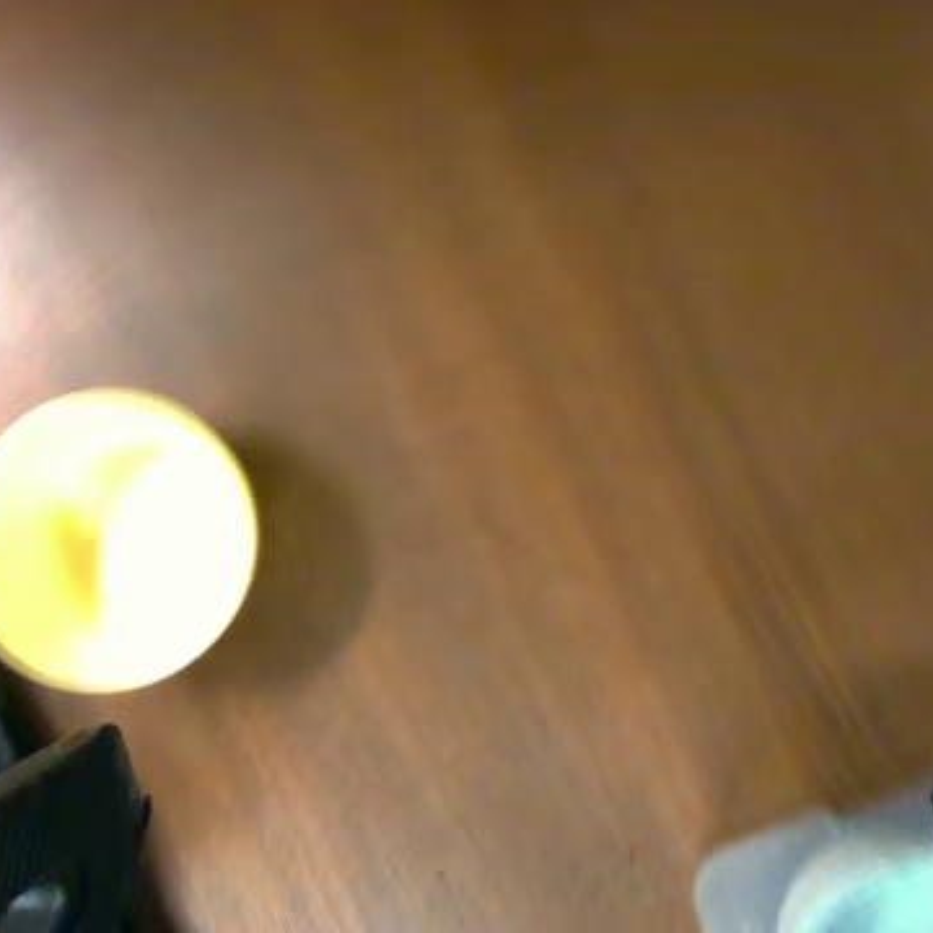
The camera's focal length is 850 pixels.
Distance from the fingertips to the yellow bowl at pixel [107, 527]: 0.354 meters.
